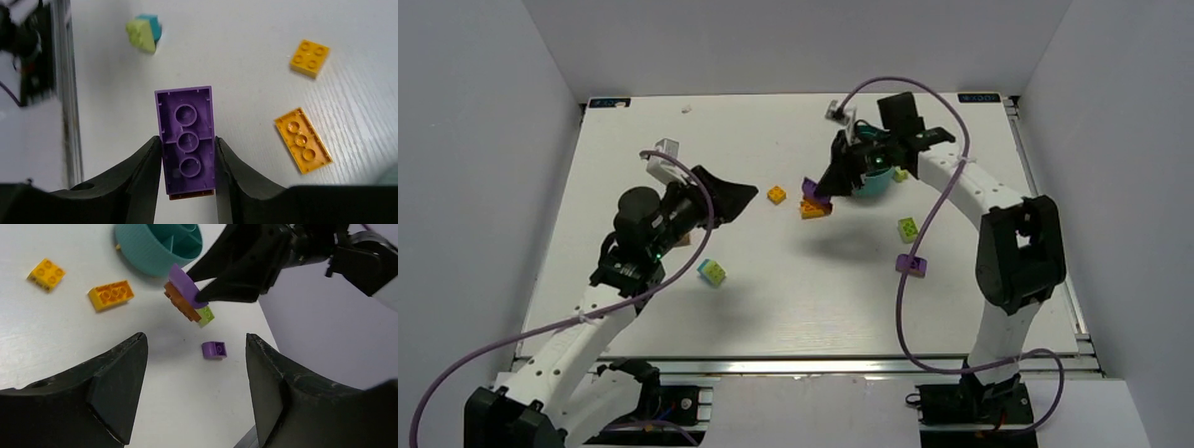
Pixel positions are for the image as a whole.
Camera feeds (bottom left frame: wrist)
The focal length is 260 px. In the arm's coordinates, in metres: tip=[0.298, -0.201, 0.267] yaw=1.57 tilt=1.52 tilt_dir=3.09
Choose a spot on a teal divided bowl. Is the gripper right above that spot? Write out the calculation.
Teal divided bowl: pixel (159, 229)
Going straight down, the gripper lands at: (40, 411)
Offset right in the picture ≈ 0.057 m
Offset up in the picture ≈ 0.295 m
Picture right, in the arm's axes = (cos(yaw), sin(yaw)) = (cos(1.57), sin(1.57)) = (0.001, 1.000)
Picture up, in the arm's axes = (-sin(yaw), cos(yaw)) = (-1.000, 0.001)
Move = offset right × picture right + offset up × picture up = 0.057 × (0.001, 1.000) + 0.295 × (-1.000, 0.001) = (-0.295, 0.057) m
Target = tip + move = (0.298, -0.201) + (-0.295, 0.057) = (0.003, -0.144) m
Distance to move = √((-0.295)² + 0.057²) = 0.300 m
Lined up (within 0.02 m)? 0.300 ≥ 0.02, so no
